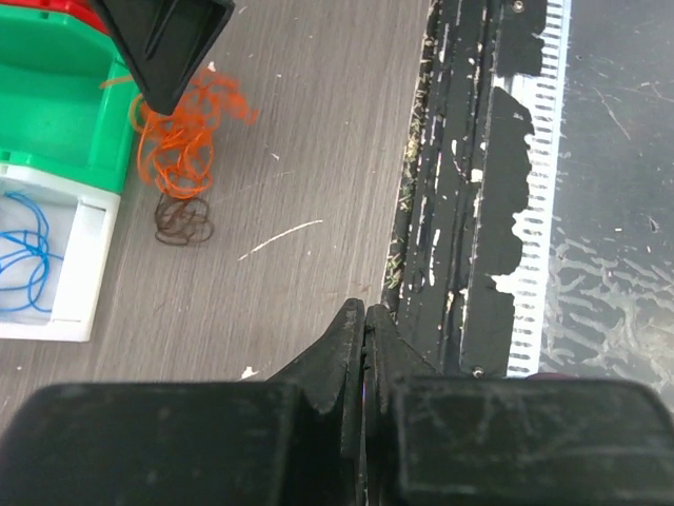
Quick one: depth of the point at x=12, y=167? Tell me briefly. The camera sees the point at x=12, y=167 at a depth of 336 mm.
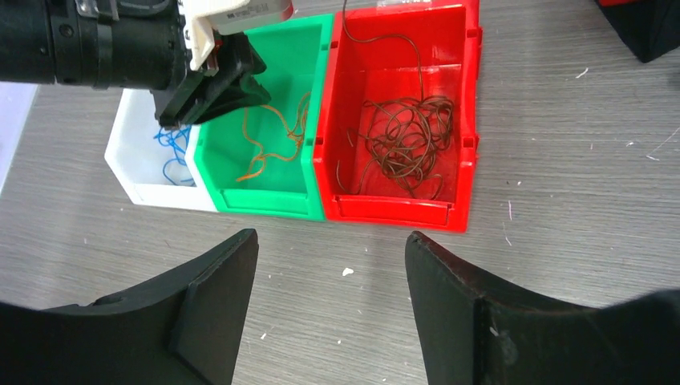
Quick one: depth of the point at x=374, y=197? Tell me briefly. The camera sees the point at x=374, y=197 at a depth of 287 mm.
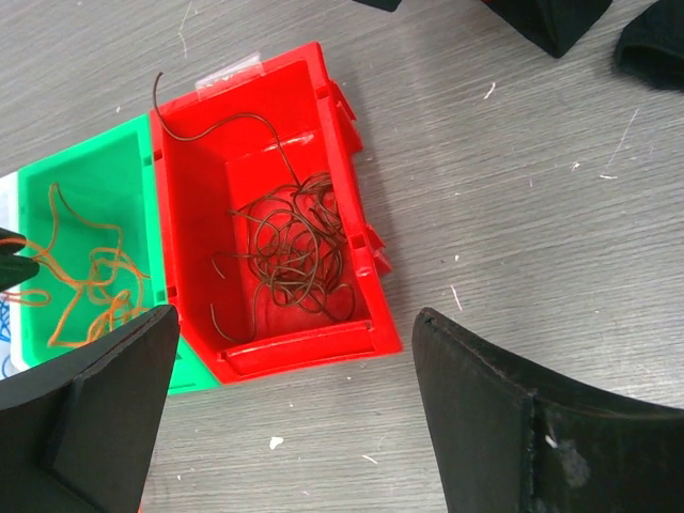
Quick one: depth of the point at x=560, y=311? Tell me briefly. The camera sees the point at x=560, y=311 at a depth of 274 mm.
